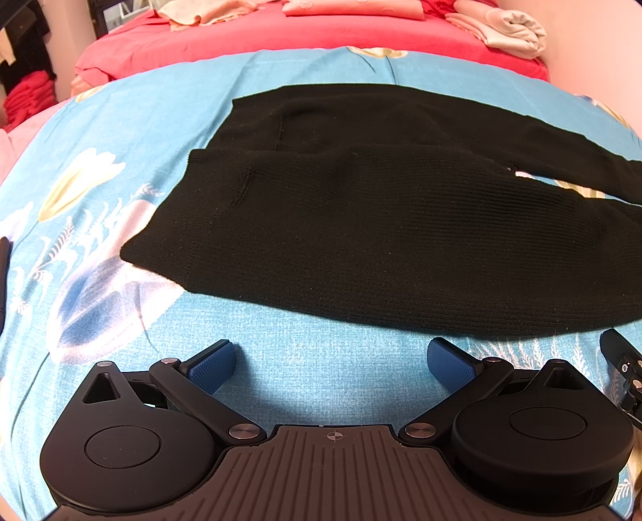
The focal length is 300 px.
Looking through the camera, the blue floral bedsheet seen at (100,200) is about 25 cm away.
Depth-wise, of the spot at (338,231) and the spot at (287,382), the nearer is the spot at (287,382).
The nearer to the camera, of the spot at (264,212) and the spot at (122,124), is the spot at (264,212).
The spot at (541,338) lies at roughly 15 cm from the camera.
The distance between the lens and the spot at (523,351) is 15 cm.
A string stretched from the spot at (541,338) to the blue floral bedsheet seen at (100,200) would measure 41 cm.
